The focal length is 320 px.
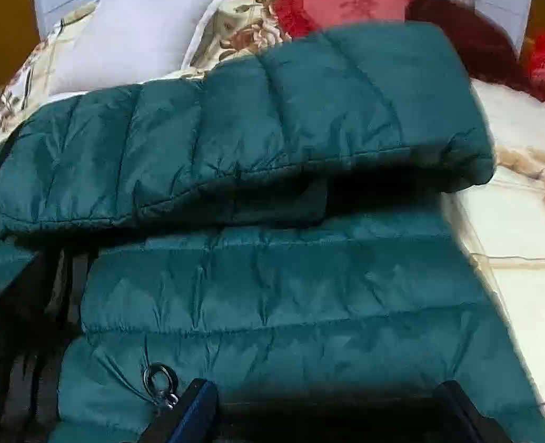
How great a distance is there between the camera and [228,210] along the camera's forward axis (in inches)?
6.02

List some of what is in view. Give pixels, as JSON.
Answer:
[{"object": "small metal zipper pull ring", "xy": [154, 380]}]

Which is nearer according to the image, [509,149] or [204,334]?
[204,334]

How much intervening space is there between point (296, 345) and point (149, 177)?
0.10 m

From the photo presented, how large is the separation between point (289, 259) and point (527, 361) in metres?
0.12

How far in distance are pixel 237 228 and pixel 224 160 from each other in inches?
1.41

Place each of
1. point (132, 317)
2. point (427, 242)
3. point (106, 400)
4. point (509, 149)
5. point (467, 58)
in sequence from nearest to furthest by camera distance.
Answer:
point (106, 400) < point (132, 317) < point (427, 242) < point (509, 149) < point (467, 58)

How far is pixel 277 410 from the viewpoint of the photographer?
8.6cm

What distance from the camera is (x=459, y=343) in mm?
97

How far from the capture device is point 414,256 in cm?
13.4

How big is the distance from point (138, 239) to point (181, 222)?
2.5 cm

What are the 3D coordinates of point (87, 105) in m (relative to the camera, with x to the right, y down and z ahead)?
(-0.119, -0.081, 0.176)

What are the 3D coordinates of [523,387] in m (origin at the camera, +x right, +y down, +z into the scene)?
(0.089, 0.054, 0.079)

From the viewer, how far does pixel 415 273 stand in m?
0.13

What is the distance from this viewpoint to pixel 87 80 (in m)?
0.64

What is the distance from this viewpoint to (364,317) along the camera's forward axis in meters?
0.11

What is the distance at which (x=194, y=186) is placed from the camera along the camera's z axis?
13.8 cm

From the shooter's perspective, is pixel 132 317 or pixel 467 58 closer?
pixel 132 317
